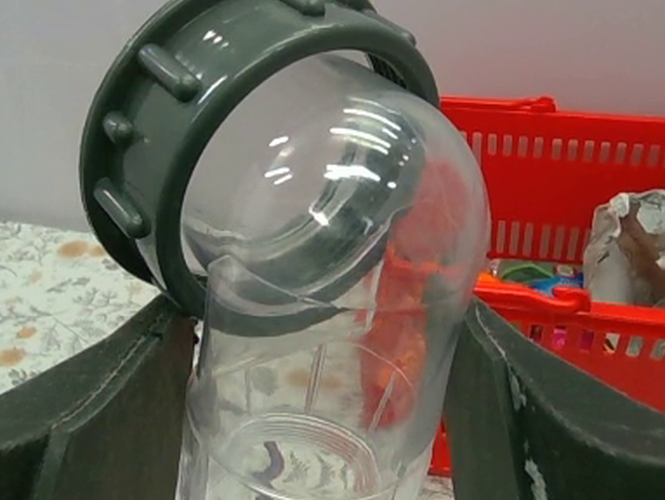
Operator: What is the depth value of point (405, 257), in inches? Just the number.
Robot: 4.3
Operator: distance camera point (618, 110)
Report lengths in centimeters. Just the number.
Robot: 69.6
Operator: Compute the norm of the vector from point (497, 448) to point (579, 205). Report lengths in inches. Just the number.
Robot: 26.4
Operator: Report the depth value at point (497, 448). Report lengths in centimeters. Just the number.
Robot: 9.7
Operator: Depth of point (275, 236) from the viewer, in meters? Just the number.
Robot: 0.107
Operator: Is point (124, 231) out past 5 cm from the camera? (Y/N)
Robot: Y
